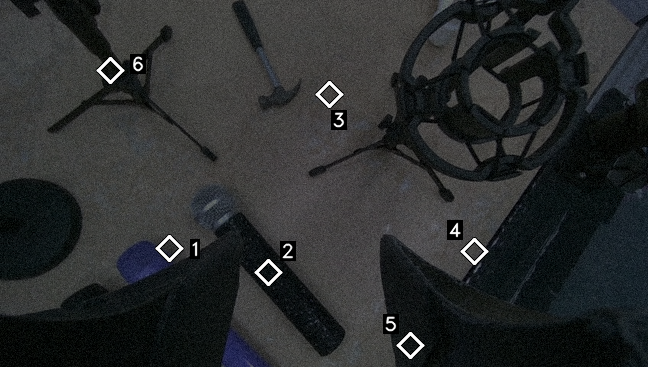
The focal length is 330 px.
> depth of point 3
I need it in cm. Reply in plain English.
Point 3 sits about 46.1 centimeters away.
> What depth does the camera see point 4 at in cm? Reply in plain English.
44.7 centimeters or so.
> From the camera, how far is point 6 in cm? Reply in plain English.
32.6 centimeters, roughly.
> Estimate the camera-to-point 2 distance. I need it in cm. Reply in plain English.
Depth: 36.2 centimeters.
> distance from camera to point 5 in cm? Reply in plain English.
Approximately 9.4 centimeters.
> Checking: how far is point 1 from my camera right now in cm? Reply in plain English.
38.1 centimeters, roughly.
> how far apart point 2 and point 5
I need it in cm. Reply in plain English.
My estimate is 28.7 centimeters.
